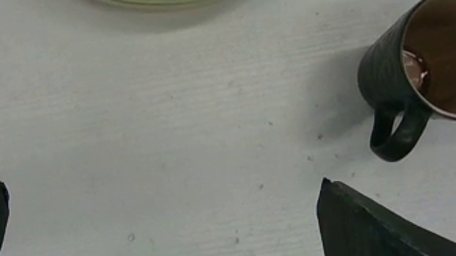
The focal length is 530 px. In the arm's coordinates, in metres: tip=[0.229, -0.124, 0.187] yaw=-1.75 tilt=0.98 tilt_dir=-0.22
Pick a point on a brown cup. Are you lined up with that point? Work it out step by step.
Brown cup: pixel (451, 53)
Spot straight below the gripper: (151, 212)
Offset right in the image ~ 0.178 m
Offset up in the image ~ 0.093 m
Image right, in the arm's axes = (cos(yaw), sin(yaw)) = (cos(-1.75), sin(-1.75)) = (-0.178, -0.984)
Image up, in the arm's axes = (-sin(yaw), cos(yaw)) = (0.984, -0.178)
Move = offset right * image right + offset up * image up = 0.178 * (-0.178, -0.984) + 0.093 * (0.984, -0.178) = (0.060, -0.192) m
Target = tip + move = (0.229, -0.124) + (0.060, -0.192) = (0.289, -0.316) m
Distance to move = sqrt(0.060**2 + (-0.192)**2) = 0.201 m
Lined up (within 0.02 m)? 0.201 >= 0.02, so no
